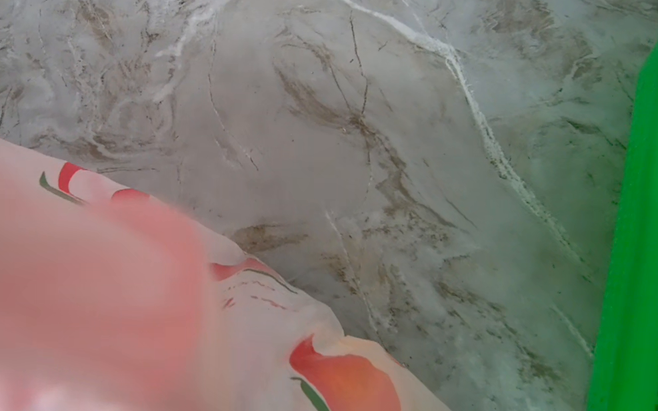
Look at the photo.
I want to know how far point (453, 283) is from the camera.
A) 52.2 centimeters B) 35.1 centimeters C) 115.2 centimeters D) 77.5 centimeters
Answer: B
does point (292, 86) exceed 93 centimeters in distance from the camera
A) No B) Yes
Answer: A
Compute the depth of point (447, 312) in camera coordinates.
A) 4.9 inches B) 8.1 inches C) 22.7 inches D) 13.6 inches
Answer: D
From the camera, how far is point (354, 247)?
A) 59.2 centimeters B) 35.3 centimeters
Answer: B
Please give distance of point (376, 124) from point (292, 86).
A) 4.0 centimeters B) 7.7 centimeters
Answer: B
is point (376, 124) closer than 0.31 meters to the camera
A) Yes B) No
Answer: B
